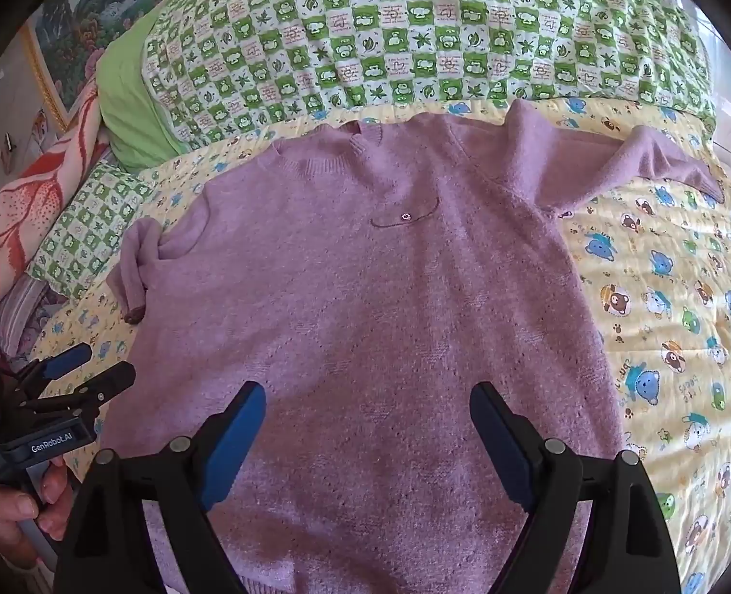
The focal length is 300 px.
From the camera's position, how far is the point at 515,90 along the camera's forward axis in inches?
13.44

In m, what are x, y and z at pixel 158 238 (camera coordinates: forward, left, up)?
(0.396, 0.344, 0.100)

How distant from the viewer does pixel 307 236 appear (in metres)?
0.318

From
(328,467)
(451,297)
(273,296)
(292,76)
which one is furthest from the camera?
(292,76)

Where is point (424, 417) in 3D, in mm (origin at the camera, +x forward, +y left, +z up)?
(167, -36, -73)

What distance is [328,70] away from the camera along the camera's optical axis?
0.383m

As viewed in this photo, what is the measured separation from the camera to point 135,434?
8.09 inches

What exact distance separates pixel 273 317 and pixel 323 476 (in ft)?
0.505

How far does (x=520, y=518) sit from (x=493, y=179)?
290 mm

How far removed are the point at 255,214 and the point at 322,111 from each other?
0.782 ft

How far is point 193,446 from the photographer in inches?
2.64

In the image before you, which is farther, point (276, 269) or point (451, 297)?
point (276, 269)

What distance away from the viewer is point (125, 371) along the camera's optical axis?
0.153 meters

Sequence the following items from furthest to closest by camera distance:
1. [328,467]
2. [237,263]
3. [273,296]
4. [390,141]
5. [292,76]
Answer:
[292,76], [390,141], [237,263], [273,296], [328,467]

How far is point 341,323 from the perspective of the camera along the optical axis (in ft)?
0.800

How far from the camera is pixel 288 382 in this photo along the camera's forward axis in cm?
22.1

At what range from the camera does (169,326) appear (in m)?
0.277

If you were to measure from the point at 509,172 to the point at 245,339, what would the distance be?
30.2 centimetres

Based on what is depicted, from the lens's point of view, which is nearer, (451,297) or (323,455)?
(323,455)

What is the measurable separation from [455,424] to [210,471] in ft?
0.455

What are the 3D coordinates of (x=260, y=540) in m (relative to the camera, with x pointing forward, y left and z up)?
(0.132, 0.068, -0.156)

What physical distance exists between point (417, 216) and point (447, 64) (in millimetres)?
297

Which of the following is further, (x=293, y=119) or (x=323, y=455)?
(x=293, y=119)
